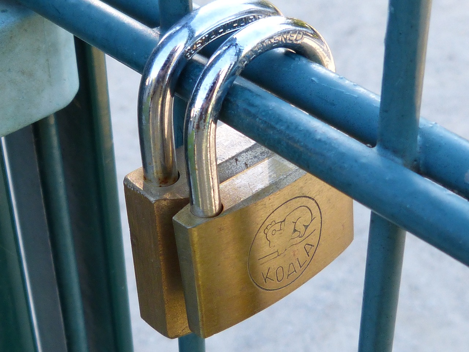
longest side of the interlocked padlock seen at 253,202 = 6.9 cm
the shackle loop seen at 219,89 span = 4.3 cm
